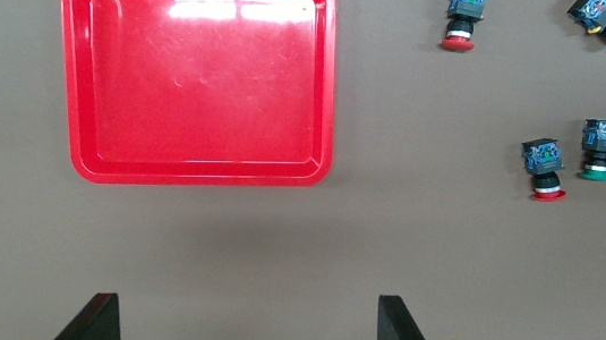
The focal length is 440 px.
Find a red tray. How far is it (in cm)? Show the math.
Location: (202, 78)
Edges: (65, 76), (334, 78)
Size in the image = sqrt((334 - 65)**2 + (78 - 76)**2) = 269 px
True size ~ 32.9 cm
Distance from the camera = focal length * true size / size in the image = 440 * 32.9 / 269 = 53.8 cm
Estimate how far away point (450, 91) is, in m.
0.57
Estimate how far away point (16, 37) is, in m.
0.56
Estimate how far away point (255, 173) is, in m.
0.57
